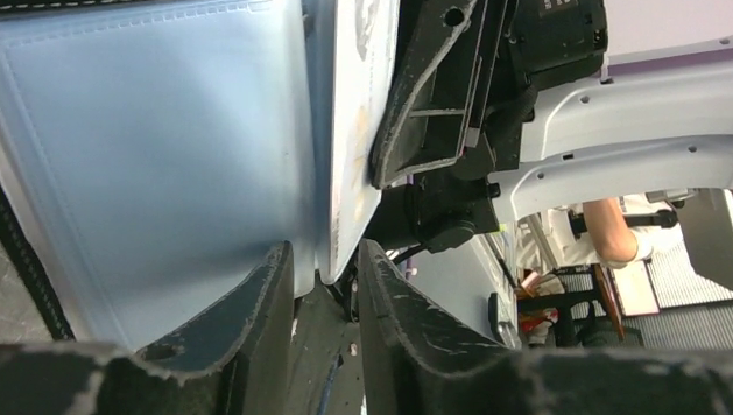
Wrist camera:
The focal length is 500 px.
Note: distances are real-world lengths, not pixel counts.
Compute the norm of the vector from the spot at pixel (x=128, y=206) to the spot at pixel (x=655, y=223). Roughly 133.2 centimetres
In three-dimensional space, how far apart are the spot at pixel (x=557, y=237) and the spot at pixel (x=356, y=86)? Roughly 142.4 centimetres
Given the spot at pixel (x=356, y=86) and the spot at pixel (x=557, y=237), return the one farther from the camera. The spot at pixel (x=557, y=237)
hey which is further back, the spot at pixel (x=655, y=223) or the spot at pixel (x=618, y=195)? The spot at pixel (x=655, y=223)
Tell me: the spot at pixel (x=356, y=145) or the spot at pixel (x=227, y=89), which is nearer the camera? The spot at pixel (x=227, y=89)
